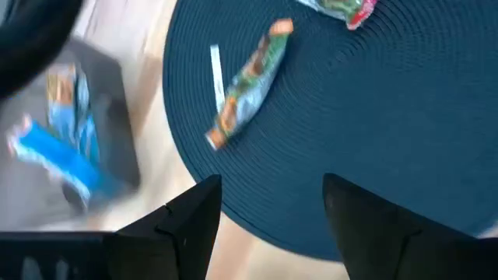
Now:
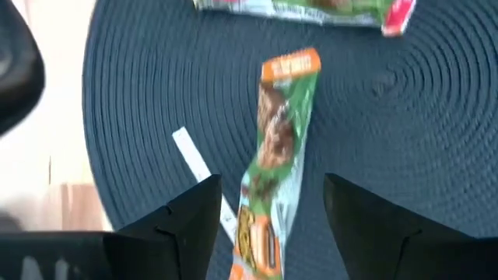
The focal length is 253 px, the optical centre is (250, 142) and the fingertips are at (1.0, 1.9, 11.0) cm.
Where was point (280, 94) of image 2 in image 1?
[268, 41]
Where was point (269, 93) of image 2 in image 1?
[265, 40]
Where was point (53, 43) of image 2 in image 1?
out of view
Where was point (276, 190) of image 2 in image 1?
[245, 88]
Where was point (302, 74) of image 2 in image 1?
[285, 34]
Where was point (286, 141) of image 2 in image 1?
[260, 66]
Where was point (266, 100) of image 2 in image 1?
[262, 43]
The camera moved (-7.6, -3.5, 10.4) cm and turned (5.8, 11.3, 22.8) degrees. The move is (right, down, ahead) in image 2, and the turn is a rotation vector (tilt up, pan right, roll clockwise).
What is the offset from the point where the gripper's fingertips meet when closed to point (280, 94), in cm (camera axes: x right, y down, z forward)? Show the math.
In image 1: (268, 41)
Lens distortion: small
With the camera's turn undone = (268, 41) rotated by (-5.8, -11.3, -22.8) degrees = (184, 78)
Shift in x = 184 - 280 = -96 px
Pixels from centre = 184 - 250 = -66 px
Depth = (focal length × move right - pixels from centre × move ahead) / shift = (253 × (-7.6) - (-66) × 10.4) / (-96) = (-1922.8 - (-686.4)) / (-96) = -1236.4 / (-96) = 12.9 cm
Right of the camera = (x - centre x) × depth / focal length = (280 - 250) × 12.9 / 253 = 1.5 cm
Down from the camera = (y - centre y) × depth / focal length = (94 - 142) × 12.9 / 253 = -2.4 cm
From the fingertips = (right, down, depth) - fingertips = (1.5, -2.4, 12.9) - (1.0, 1.9, 11.0) = (0.5, -4.3, 1.9) cm
Between the fingers? no
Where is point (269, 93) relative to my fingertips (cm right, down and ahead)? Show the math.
In image 1: (265, 40)
Lens distortion: small
With the camera's turn undone = (265, 40) rotated by (-5.8, -11.3, -22.8) degrees = (181, 78)
Shift in x = 181 - 269 = -88 px
Pixels from centre = 181 - 250 = -69 px
Depth = (focal length × move right - pixels from centre × move ahead) / shift = (253 × (-7.6) - (-69) × 10.4) / (-88) = (-1922.8 - (-717.6)) / (-88) = -1205.2 / (-88) = 13.7 cm
Right of the camera = (x - centre x) × depth / focal length = (269 - 250) × 13.7 / 253 = 1.0 cm
Down from the camera = (y - centre y) × depth / focal length = (93 - 142) × 13.7 / 253 = -2.7 cm
From the fingertips = (right, down, depth) - fingertips = (1.0, -2.7, 13.7) - (1.0, 1.9, 11.0) = (0.0, -4.6, 2.7) cm
Between the fingers? no
